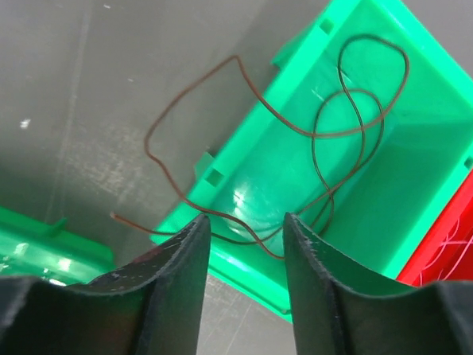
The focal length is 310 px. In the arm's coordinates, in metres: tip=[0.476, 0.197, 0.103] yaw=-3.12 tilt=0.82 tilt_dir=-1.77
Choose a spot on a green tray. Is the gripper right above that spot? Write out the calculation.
Green tray: pixel (442, 123)
Where the gripper would land: (223, 198)
Error right in the picture ~ 0.133 m
Error up in the picture ~ 0.052 m
Picture right, in the arm's axes = (cos(yaw), sin(yaw)) = (cos(-3.12), sin(-3.12)) = (-1.000, -0.022)
Picture up, in the arm's axes = (-sin(yaw), cos(yaw)) = (0.022, -1.000)
Move = error right * picture right + error up * picture up = 0.133 * (-1.000, -0.022) + 0.052 * (0.022, -1.000) = (-0.132, -0.055) m
New position = tip + move = (0.476, 0.197) + (-0.132, -0.055) = (0.344, 0.142) m
Length of the move = sqrt((-0.132)**2 + (-0.055)**2) = 0.143 m
Lined up (within 0.02 m)? 0.143 >= 0.02, so no
